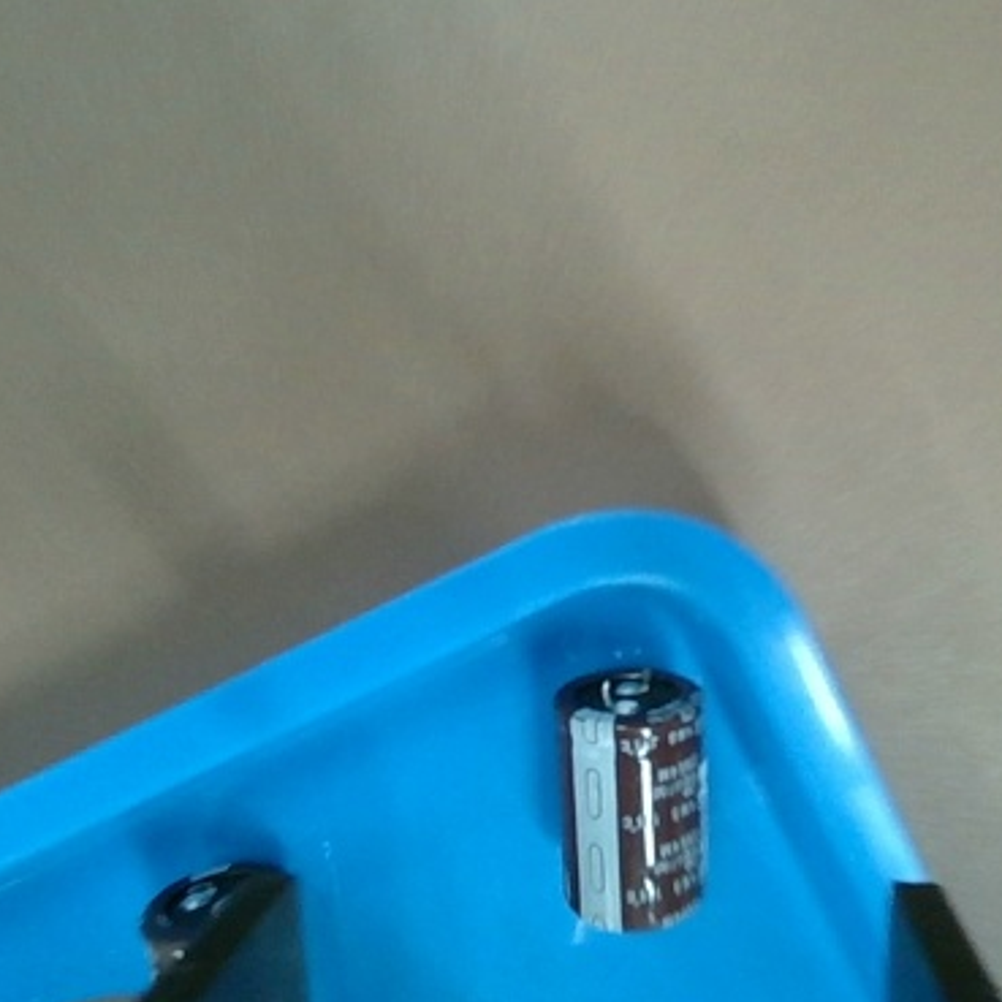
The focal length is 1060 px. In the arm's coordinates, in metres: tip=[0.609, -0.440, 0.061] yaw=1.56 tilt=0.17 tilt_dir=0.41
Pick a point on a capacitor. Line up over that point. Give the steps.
Capacitor: pixel (631, 723)
Going straight down, the gripper lands at: (592, 814)
Gap right in the picture ≈ 0.009 m
Gap up in the picture ≈ 0.019 m
Picture right, in the arm's axes = (cos(yaw), sin(yaw)) = (cos(1.56), sin(1.56)) = (0.011, 1.000)
Picture up, in the arm's axes = (-sin(yaw), cos(yaw)) = (-1.000, 0.011)
Move = gap right × picture right + gap up × picture up = 0.009 × (0.011, 1.000) + 0.019 × (-1.000, 0.011) = (-0.019, 0.009) m
Target = tip + move = (0.609, -0.440) + (-0.019, 0.009) = (0.590, -0.431) m
Distance to move = √((-0.019)² + 0.009²) = 0.021 m
Lined up to begin with (within 0.02 m)? 0.021 ≥ 0.02, so no
